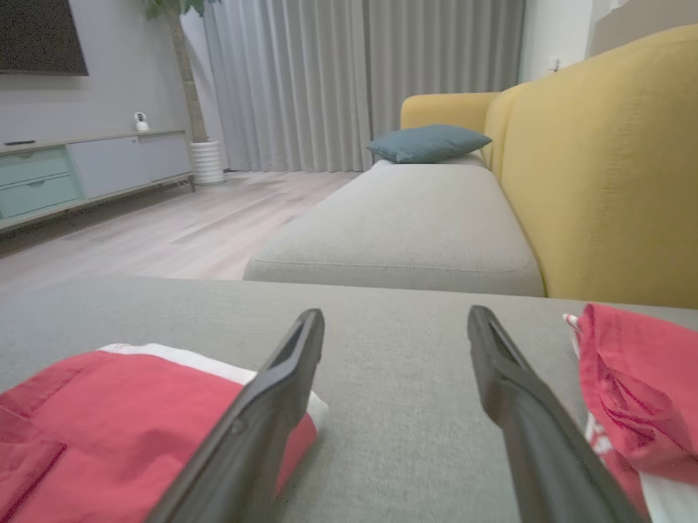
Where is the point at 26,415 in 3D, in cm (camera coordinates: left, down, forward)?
(18.5, 8.9, 21.2)

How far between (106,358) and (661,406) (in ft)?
1.107

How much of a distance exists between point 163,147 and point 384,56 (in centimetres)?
209.7

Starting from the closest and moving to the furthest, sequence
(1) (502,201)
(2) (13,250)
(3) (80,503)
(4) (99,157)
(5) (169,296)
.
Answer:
(3) (80,503) → (5) (169,296) → (1) (502,201) → (2) (13,250) → (4) (99,157)

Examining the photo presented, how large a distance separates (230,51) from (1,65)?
210.9 cm

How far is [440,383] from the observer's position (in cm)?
25.8

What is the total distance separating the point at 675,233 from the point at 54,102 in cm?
316.4

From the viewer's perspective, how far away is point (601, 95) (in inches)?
18.06

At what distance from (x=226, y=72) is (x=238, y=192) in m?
1.576

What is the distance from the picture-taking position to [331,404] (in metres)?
0.251

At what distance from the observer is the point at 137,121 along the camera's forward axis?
3.005 meters

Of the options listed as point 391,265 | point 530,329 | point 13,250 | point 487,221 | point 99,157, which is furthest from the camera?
point 99,157

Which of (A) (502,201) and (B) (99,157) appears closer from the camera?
(A) (502,201)

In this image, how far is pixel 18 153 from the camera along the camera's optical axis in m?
1.973

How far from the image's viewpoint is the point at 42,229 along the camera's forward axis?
2.396m

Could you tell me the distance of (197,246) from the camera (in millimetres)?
1839

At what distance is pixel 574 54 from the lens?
1605 mm

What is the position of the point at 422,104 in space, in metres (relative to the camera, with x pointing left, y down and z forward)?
(-0.551, -1.179, 2.729)

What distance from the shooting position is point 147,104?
3128 mm

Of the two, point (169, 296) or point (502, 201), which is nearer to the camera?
point (169, 296)

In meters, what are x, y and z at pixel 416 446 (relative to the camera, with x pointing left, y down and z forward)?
(-0.041, 0.115, 0.211)

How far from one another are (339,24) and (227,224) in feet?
7.909

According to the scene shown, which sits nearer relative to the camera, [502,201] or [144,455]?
[144,455]
